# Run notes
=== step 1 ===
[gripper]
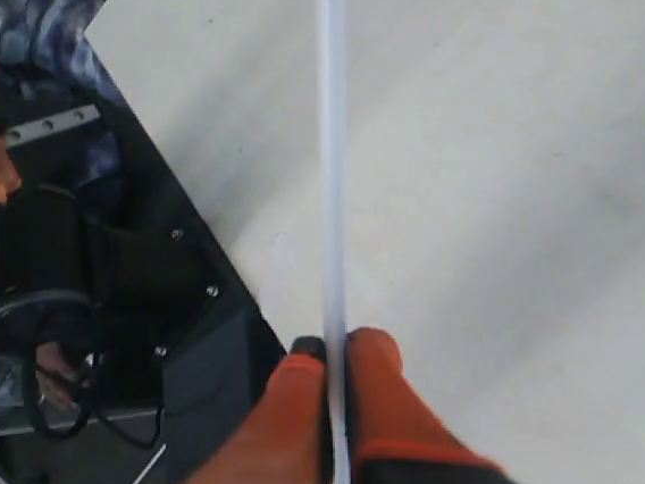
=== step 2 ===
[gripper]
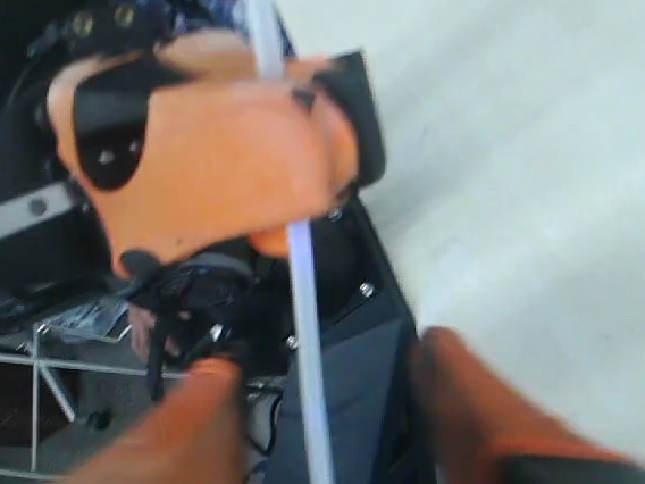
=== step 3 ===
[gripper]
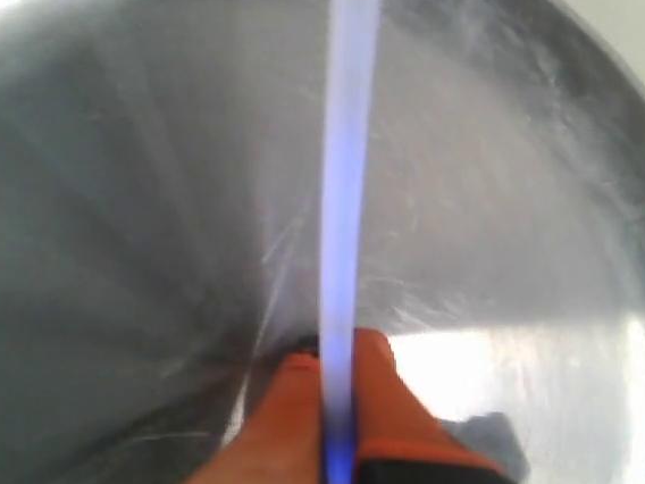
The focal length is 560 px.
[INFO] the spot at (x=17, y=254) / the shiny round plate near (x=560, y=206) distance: 0.14 m
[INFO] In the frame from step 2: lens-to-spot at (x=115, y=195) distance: 0.16 m
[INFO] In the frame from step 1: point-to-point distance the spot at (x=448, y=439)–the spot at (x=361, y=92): 0.39 m
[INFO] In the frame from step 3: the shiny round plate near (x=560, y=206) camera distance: 0.15 m
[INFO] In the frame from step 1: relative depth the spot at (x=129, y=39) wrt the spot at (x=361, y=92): 0.23 m
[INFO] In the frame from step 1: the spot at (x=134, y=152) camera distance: 1.20 m
